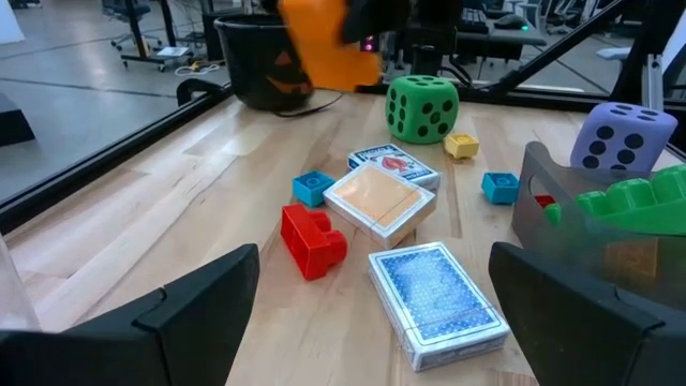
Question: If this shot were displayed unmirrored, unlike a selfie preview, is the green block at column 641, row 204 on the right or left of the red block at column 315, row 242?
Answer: Right.

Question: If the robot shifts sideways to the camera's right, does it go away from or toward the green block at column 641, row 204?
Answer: Toward.

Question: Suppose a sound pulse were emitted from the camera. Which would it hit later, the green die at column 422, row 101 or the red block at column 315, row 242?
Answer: The green die.

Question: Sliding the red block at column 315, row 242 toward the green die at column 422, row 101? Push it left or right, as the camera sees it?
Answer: Right.

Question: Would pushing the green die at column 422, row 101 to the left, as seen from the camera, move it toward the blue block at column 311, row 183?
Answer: Yes.

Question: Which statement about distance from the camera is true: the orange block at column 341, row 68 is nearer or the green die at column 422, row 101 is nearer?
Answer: The orange block is nearer.

